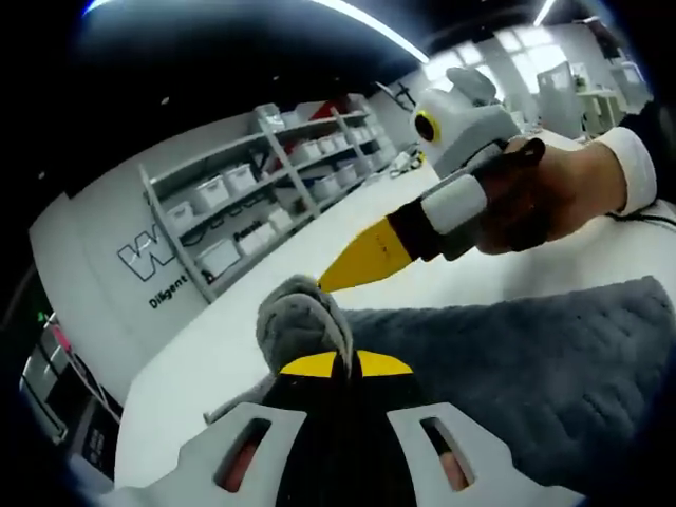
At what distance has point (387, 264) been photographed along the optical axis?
116mm

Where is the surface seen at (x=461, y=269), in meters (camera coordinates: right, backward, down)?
(0.126, -0.214, 0.019)

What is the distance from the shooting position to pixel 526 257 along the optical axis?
0.164 metres

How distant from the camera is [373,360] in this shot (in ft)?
0.319

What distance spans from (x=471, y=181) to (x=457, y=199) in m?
0.013

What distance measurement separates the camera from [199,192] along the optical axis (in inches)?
65.70

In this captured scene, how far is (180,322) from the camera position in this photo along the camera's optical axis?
1.829 m

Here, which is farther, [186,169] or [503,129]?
[186,169]

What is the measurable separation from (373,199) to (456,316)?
0.749 meters

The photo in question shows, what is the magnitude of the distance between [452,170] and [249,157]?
317.5cm

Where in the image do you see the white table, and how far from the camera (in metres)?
(227, 333), 0.398 metres

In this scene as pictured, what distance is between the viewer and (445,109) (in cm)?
12.0

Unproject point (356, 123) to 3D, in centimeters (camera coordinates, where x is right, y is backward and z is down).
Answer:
(31.1, -427.8, -279.7)

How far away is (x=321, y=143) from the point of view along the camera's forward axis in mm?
2934

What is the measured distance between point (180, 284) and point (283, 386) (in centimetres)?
252.9

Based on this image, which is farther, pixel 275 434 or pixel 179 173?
pixel 179 173

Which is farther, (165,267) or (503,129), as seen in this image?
(165,267)

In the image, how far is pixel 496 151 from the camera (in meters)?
0.102

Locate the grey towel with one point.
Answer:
(507, 370)
